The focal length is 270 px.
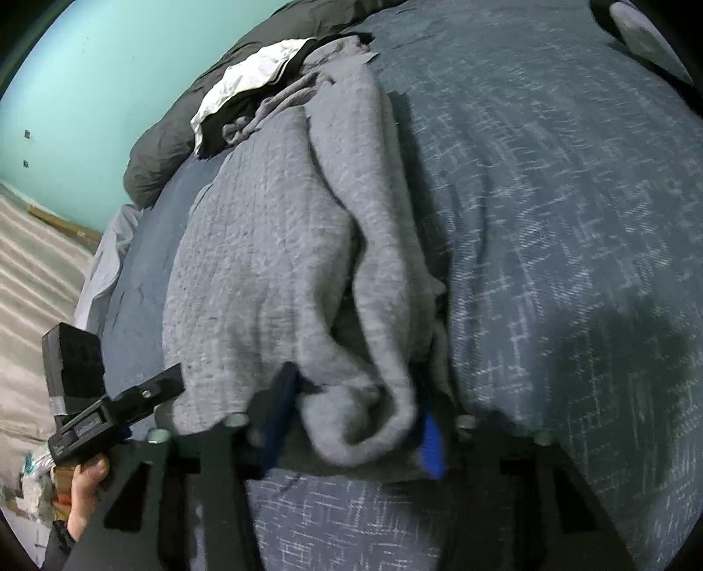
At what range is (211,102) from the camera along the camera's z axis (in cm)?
35.8

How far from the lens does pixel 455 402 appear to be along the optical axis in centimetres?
10.0

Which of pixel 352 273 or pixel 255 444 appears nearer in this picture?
pixel 255 444

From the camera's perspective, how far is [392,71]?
0.217 meters

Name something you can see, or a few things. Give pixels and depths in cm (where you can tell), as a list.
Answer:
- sweatshirt (263,245): 14.6 cm
- teal wall (88,88)

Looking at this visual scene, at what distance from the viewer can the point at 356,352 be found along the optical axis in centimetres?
10.0

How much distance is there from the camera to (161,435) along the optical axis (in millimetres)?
63

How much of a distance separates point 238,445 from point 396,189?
4.84 inches

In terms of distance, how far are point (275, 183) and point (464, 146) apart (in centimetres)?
12.3

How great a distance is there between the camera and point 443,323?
0.375 ft

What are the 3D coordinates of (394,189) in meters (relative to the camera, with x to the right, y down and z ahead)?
(0.021, -0.053, 0.119)

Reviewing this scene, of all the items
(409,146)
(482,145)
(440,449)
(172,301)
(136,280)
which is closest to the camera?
(440,449)

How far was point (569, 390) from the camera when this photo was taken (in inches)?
2.85

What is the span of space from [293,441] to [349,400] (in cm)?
2.9

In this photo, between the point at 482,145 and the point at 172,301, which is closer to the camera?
the point at 482,145

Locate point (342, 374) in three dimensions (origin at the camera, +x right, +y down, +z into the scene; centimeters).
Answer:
(-0.3, 2.6, 9.3)

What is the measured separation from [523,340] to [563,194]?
0.076 meters

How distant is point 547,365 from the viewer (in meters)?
0.082
